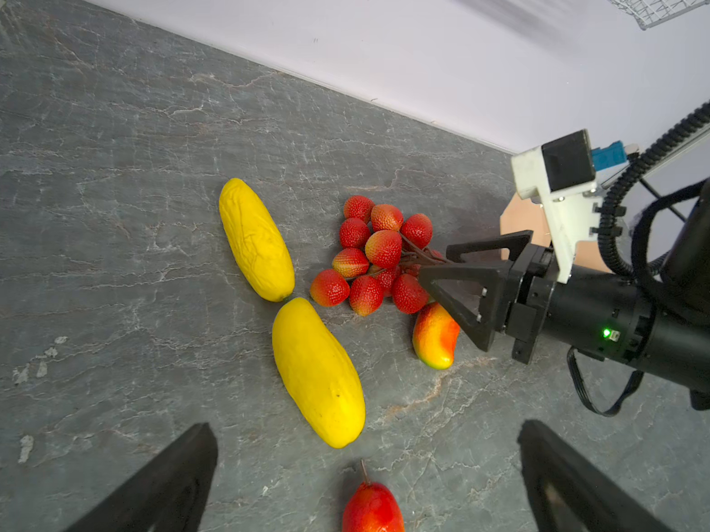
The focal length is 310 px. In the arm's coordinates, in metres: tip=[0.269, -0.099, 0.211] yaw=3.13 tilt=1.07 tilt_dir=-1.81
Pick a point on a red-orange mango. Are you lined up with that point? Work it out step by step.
Red-orange mango: at (372, 515)
Where the gripper would land if lowered vertically: (261, 462)
Gap right in the picture ~ 0.080 m
Gap up in the picture ~ -0.033 m
Picture right, in the arm's axes = (cos(yaw), sin(yaw)) = (cos(3.13), sin(3.13)) = (-1.000, 0.012)
Picture up, in the arm's axes = (-sin(yaw), cos(yaw)) = (-0.012, -1.000)
Move = gap right * picture right + gap up * picture up = 0.080 * (-1.000, 0.012) + (-0.033) * (-0.012, -1.000) = (-0.080, 0.034) m
Goal = tip + move = (0.269, -0.099) + (-0.080, 0.034) = (0.189, -0.065) m
Distance to move = sqrt((-0.080)**2 + 0.034**2) = 0.087 m
Lined up (within 0.02 m)? 0.087 >= 0.02, so no
